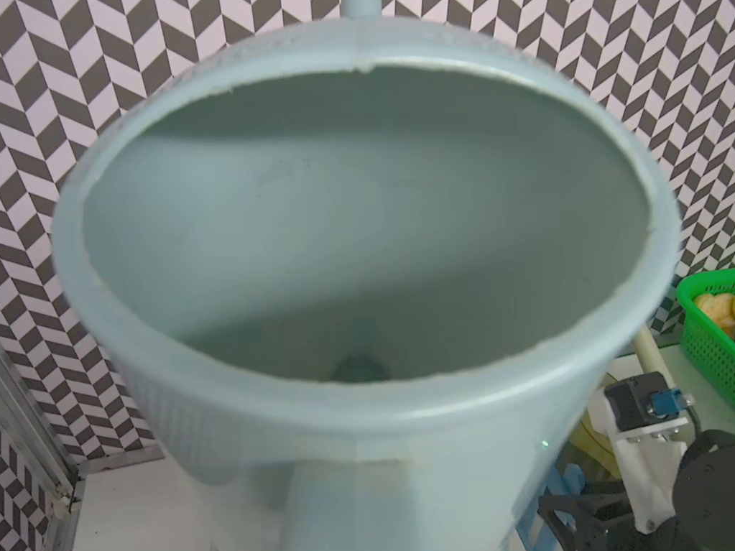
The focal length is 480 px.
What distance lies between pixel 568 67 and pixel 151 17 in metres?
0.416

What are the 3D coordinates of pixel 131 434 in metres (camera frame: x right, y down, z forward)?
(-0.315, 0.201, 0.606)

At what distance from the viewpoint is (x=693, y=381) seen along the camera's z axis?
0.742m

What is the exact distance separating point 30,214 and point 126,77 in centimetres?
16.0

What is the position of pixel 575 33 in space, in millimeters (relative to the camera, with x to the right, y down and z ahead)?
(205, -228, 520)

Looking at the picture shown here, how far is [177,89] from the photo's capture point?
0.085 metres

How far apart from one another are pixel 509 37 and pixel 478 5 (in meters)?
0.048

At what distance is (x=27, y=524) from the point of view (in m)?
0.526

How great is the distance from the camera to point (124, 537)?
0.518 meters

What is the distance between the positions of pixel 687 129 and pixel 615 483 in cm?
46.1

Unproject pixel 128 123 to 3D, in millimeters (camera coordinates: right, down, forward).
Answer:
(-44, -26, 86)

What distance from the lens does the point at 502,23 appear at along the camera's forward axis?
491 mm

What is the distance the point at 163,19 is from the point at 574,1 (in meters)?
0.387

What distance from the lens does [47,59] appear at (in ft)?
1.210

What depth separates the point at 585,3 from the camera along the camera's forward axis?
1.665ft

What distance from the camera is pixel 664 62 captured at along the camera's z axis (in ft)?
1.865

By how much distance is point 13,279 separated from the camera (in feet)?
1.491
